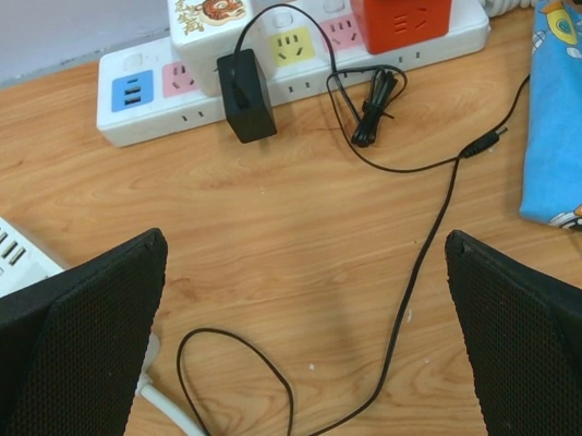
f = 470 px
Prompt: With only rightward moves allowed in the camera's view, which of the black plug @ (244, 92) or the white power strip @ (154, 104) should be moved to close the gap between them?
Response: the white power strip

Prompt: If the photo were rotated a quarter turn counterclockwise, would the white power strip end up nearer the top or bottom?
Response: bottom

